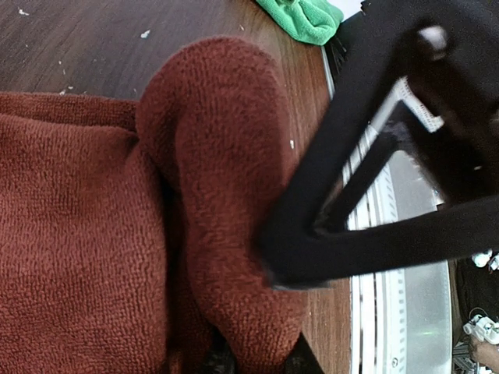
If this photo were printed across a two-page spread, which page would the rust-brown terry towel near column 97, row 299 be on, right or left? -> left
If a pan meant to centre the rust-brown terry towel near column 97, row 299 went the right way but far too far, which edge of the view would the rust-brown terry towel near column 97, row 299 drift toward, right or left? -> right
